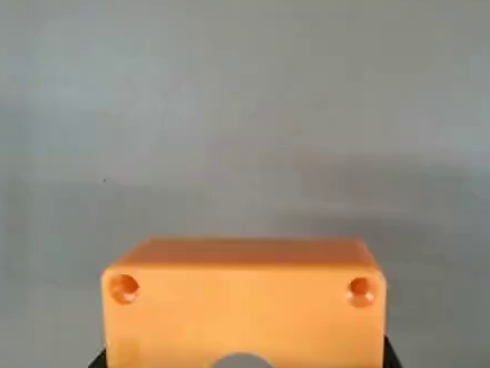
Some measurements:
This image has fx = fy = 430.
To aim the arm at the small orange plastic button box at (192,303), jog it 1.4 centimetres to the left and 3.0 centimetres up.
